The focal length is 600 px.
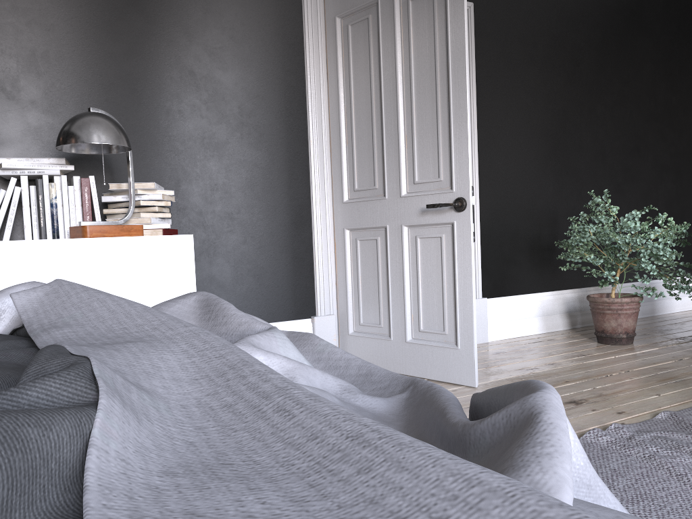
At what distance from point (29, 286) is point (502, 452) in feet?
3.58

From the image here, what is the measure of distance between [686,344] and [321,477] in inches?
178

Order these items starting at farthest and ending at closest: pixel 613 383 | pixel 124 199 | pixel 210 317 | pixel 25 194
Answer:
pixel 613 383
pixel 124 199
pixel 25 194
pixel 210 317

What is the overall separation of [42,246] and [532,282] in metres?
3.61

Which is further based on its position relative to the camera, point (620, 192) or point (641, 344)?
point (620, 192)

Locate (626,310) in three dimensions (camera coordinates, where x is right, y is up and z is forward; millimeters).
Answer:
(1944, -271, 4158)

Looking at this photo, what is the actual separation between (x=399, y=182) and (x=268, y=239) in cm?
89

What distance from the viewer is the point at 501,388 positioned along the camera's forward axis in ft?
2.07

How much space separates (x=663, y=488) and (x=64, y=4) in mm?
3474

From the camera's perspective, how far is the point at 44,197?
281 centimetres

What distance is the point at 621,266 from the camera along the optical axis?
4.28 m

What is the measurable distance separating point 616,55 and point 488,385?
11.7 ft

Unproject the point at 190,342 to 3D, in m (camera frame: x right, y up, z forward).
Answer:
(-0.19, -0.09, 0.75)

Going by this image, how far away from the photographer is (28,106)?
10.1 feet

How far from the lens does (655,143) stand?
5518mm

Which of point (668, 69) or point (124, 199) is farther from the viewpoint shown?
point (668, 69)

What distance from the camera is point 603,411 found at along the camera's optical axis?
273cm

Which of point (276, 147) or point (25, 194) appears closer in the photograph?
point (25, 194)

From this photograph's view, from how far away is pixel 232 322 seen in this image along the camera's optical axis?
1.07 m

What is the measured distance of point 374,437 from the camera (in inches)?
15.3

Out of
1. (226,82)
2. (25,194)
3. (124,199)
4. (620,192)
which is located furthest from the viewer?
(620,192)

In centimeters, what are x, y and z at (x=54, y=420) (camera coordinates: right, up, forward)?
(-17, -9, 34)

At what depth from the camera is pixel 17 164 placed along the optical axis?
274 centimetres
